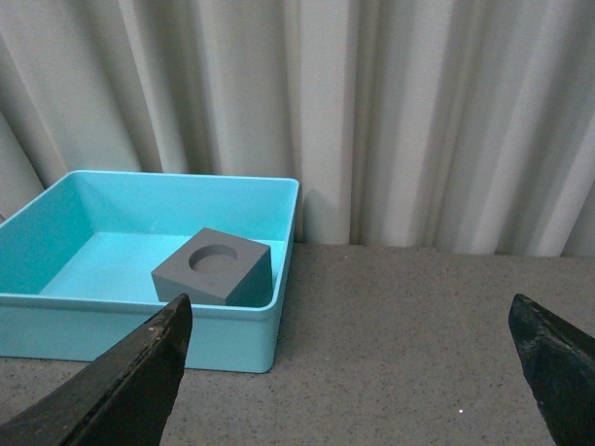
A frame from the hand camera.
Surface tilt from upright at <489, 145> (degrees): 0
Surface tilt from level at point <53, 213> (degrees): 86
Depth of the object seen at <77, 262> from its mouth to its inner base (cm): 9.9
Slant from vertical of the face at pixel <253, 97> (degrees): 3
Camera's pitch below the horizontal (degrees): 33
